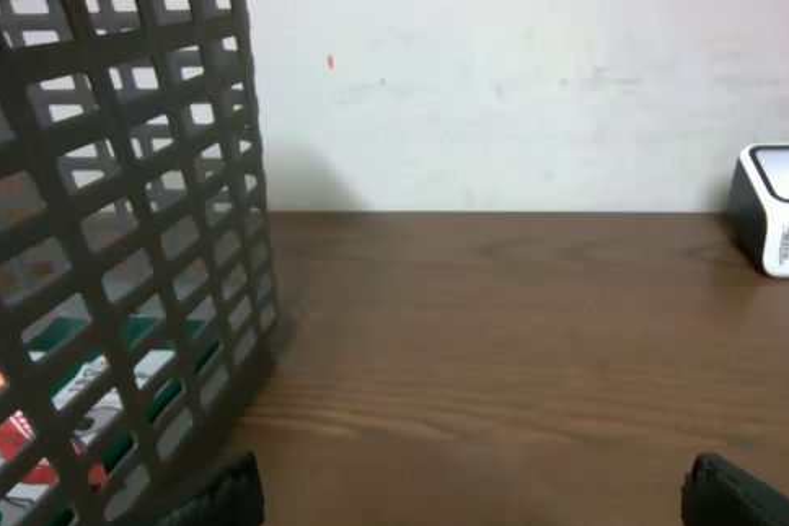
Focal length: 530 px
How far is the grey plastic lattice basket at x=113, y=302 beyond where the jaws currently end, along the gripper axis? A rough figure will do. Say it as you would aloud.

One hundred twelve millimetres.

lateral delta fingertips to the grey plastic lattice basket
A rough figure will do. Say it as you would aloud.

One hundred thirty-nine millimetres to the left.

